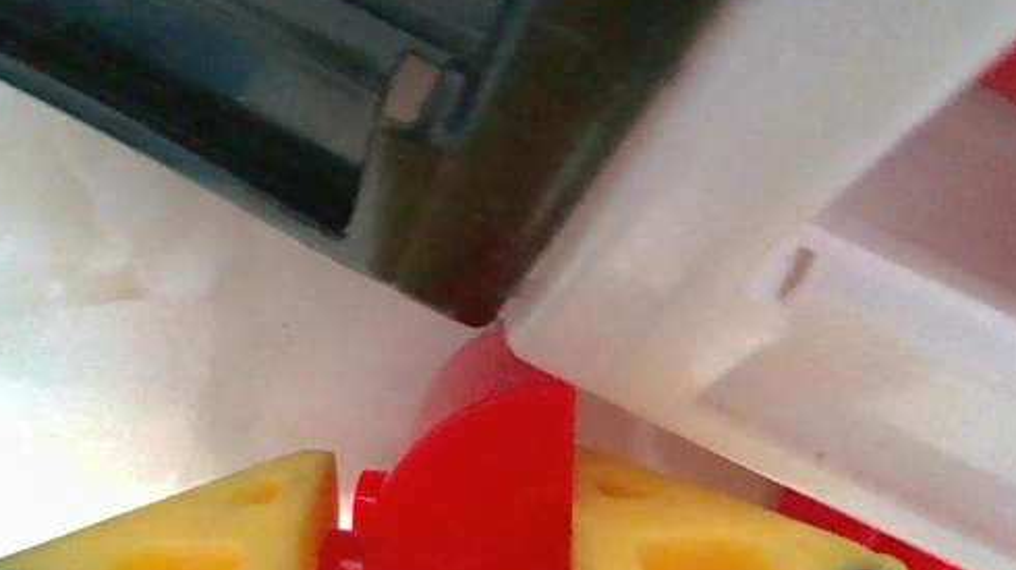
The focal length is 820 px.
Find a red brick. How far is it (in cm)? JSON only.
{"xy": [473, 473], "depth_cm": 7.3}
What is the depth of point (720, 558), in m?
0.071
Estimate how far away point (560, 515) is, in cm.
7.2
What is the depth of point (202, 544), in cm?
7.0
